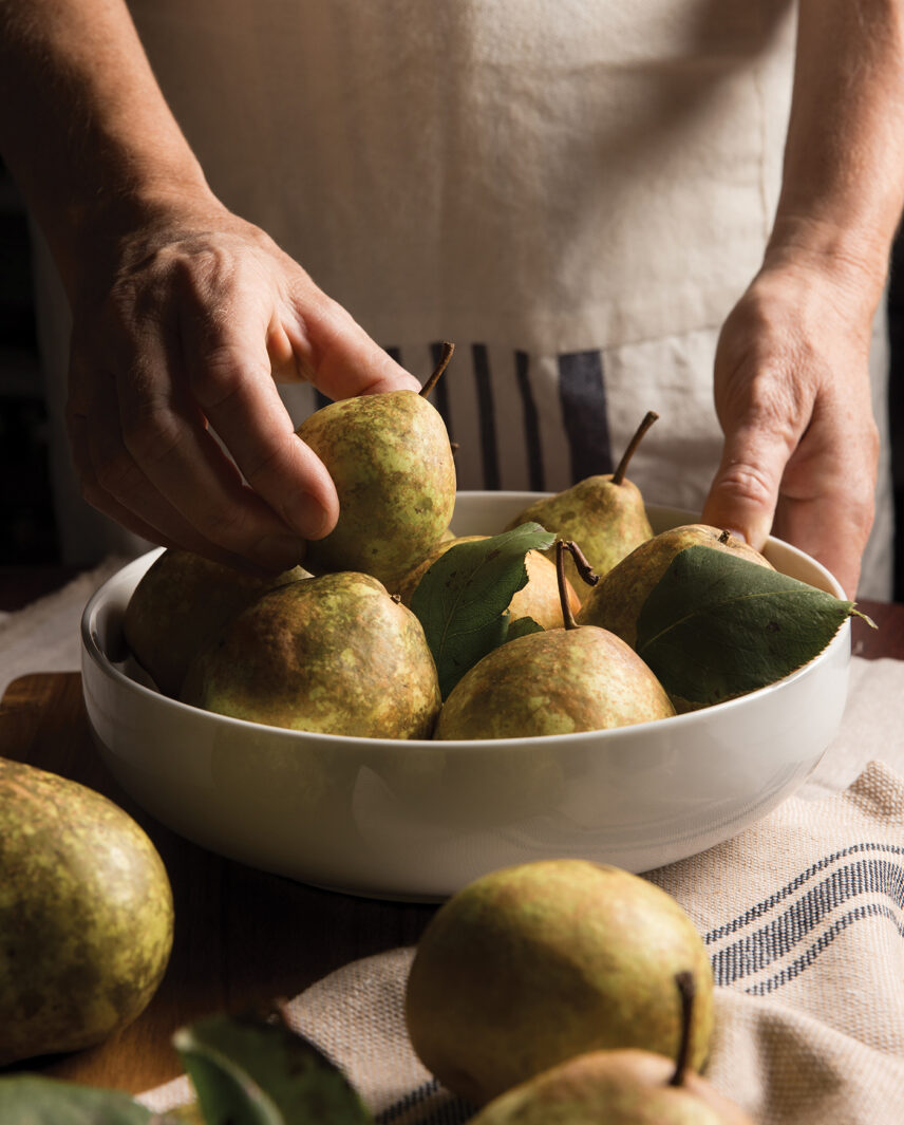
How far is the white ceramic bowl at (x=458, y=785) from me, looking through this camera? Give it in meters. 0.561 meters
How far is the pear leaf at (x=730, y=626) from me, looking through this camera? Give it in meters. 0.619 meters
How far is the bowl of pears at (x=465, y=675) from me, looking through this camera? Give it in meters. 0.631 meters
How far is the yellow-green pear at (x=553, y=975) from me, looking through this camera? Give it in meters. 0.480 meters
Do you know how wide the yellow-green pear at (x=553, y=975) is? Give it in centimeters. 7.1 centimeters
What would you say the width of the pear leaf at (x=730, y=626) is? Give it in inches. 2.0 inches
